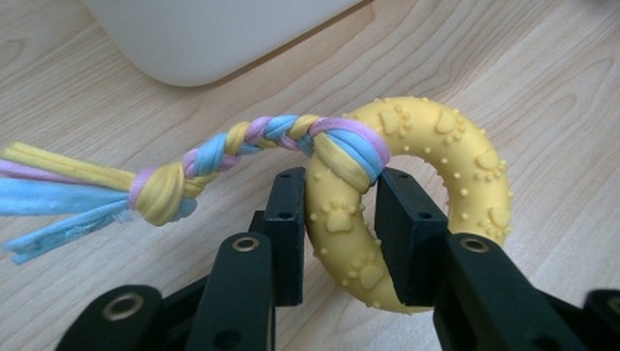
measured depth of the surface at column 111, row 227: 6 in
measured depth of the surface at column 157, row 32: 5 in
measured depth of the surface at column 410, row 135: 3 in
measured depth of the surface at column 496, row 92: 8 in
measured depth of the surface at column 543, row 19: 9 in
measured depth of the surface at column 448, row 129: 3 in
